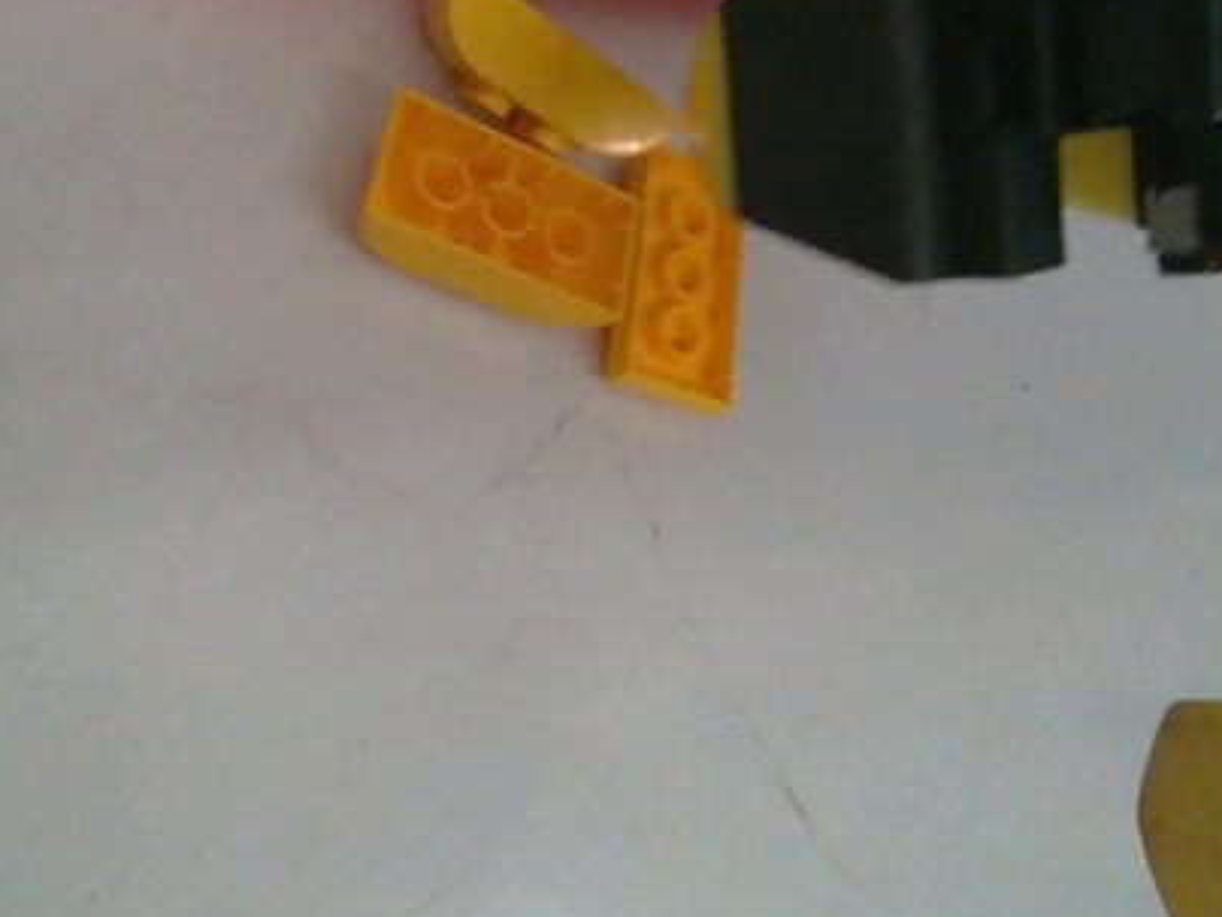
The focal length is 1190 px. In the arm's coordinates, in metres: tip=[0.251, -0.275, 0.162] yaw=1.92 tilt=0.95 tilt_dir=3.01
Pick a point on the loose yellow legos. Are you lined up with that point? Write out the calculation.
Loose yellow legos: at (503, 207)
Going straight down, the gripper lands at: (104, 769)
Gap right in the picture ≈ 0.068 m
Gap up in the picture ≈ 0.118 m
Picture right, in the arm's axes = (cos(yaw), sin(yaw)) = (cos(1.92), sin(1.92)) = (-0.342, 0.940)
Picture up, in the arm's axes = (-sin(yaw), cos(yaw)) = (-0.940, -0.342)
Move = gap right · picture right + gap up · picture up = 0.068 · (-0.342, 0.940) + 0.118 · (-0.940, -0.342) = (-0.134, 0.024) m
Goal = tip + move = (0.251, -0.275) + (-0.134, 0.024) = (0.117, -0.251) m
Distance to move = √((-0.134)² + 0.024²) = 0.136 m
Lined up (within 0.02 m)? 0.136 ≥ 0.02, so no
